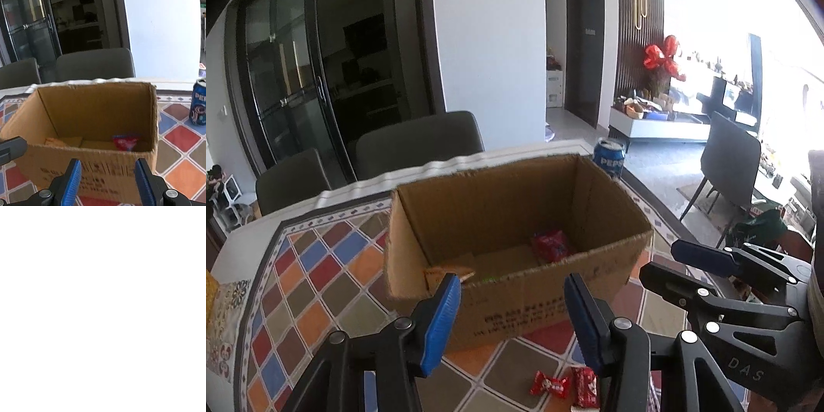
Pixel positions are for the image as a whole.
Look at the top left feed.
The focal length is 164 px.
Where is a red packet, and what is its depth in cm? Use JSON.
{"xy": [125, 143], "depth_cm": 30.4}
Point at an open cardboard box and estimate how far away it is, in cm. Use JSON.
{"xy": [103, 174], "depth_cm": 19.0}
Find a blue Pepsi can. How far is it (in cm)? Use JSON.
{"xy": [204, 106], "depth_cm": 32.6}
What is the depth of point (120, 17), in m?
1.103
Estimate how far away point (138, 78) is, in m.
0.626
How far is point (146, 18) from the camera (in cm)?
106.6
